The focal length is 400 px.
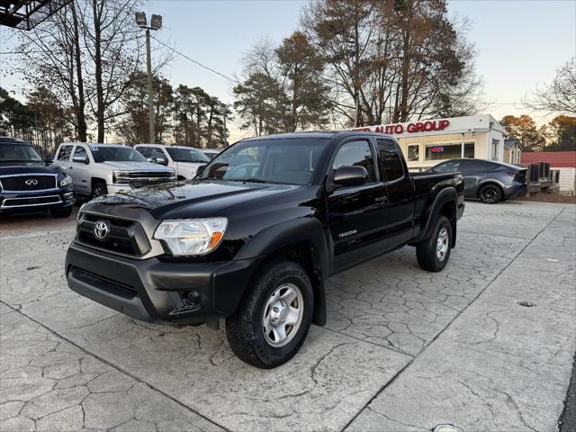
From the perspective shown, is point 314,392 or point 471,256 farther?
point 471,256

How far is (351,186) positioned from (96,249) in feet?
7.12

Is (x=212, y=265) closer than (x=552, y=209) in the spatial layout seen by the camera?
Yes

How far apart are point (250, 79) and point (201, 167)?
36.3m

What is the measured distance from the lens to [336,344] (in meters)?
3.27

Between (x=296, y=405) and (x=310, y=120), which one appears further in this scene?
(x=310, y=120)

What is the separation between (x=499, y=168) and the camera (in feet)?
44.6

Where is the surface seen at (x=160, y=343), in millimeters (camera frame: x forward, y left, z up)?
(3281, 1054, -1054)

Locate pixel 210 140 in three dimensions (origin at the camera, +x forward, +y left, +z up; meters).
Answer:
(50.66, 9.95, 9.61)

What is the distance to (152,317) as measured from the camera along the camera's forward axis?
2.46m

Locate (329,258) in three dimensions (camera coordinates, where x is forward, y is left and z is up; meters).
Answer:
(3.31, -0.35, -0.36)

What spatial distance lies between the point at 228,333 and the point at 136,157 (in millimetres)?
9592

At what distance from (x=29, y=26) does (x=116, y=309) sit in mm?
12686

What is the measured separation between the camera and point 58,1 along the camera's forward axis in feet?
43.8

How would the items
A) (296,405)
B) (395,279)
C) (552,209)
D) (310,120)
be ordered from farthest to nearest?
(310,120) > (552,209) > (395,279) > (296,405)

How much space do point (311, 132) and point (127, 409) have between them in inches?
113

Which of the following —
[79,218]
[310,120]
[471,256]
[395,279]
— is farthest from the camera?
[310,120]

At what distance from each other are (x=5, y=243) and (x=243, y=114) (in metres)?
36.4

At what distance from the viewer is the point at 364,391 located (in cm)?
261

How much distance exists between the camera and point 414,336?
134 inches

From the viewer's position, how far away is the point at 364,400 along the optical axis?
250 centimetres

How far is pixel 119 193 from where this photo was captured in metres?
3.29

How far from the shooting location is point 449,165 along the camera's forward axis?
48.1 ft
